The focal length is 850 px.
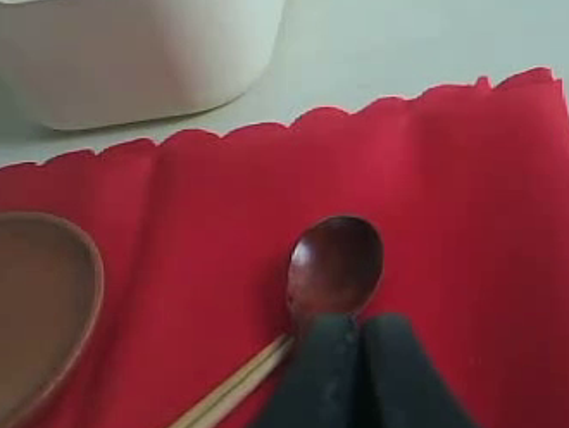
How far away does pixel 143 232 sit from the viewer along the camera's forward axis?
41.7 cm

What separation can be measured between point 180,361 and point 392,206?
112mm

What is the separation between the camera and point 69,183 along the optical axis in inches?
18.20

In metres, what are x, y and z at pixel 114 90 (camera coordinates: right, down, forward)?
(-0.094, -0.069, 0.478)

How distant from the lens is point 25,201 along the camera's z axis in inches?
18.23

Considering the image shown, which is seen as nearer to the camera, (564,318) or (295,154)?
(564,318)

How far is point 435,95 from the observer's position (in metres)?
0.430

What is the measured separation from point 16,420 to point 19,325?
5.7cm

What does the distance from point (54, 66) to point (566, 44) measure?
0.910ft

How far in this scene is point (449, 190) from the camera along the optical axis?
1.231 ft

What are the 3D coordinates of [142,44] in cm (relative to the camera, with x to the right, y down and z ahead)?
(-7.5, -9.0, 45.1)

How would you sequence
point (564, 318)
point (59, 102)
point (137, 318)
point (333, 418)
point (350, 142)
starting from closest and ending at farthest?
point (333, 418), point (564, 318), point (137, 318), point (350, 142), point (59, 102)

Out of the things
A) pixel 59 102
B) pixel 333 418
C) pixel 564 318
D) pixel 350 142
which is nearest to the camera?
pixel 333 418

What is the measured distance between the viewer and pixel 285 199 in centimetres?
40.3

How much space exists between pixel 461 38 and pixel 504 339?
0.220 metres

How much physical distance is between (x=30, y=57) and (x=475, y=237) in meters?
0.262

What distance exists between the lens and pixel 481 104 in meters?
0.407

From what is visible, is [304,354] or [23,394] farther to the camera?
[23,394]

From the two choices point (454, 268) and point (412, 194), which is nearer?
point (454, 268)

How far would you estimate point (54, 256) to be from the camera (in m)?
0.410

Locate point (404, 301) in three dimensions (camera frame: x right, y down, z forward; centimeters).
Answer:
(4.8, 3.4, 33.8)

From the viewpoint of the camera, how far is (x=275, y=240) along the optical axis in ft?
1.265

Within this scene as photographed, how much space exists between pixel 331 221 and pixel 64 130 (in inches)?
8.38
